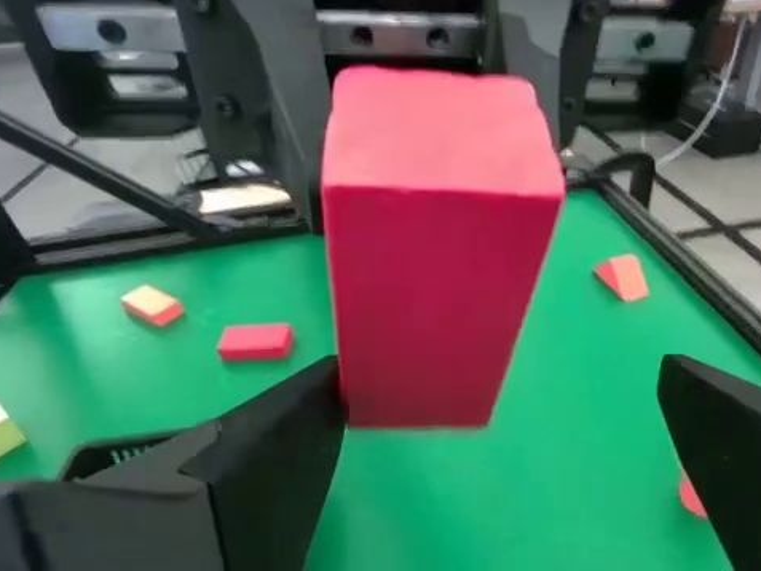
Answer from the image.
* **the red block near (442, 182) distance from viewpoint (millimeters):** 61
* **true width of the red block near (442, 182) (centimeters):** 2.9
